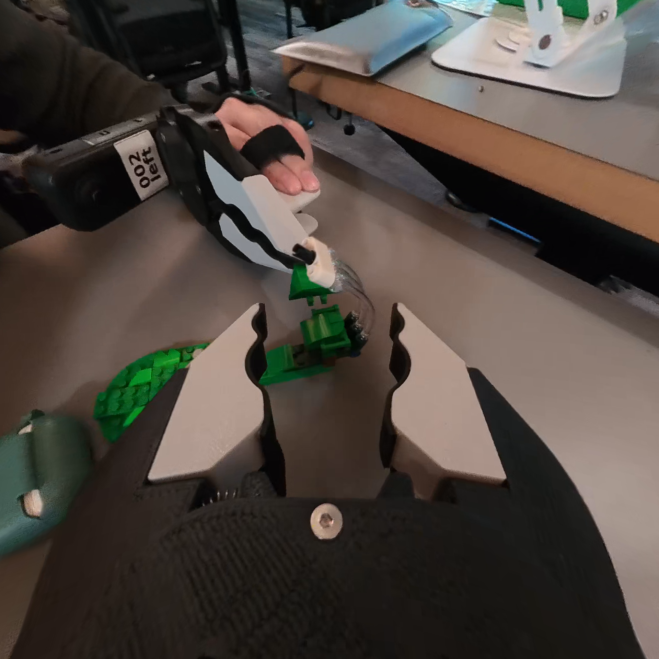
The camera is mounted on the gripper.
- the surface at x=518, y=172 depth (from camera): 21.7 centimeters
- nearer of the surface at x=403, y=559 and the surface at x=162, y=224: the surface at x=403, y=559
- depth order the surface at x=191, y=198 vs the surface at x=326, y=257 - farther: the surface at x=191, y=198
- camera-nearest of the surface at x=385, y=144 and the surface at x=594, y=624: the surface at x=594, y=624
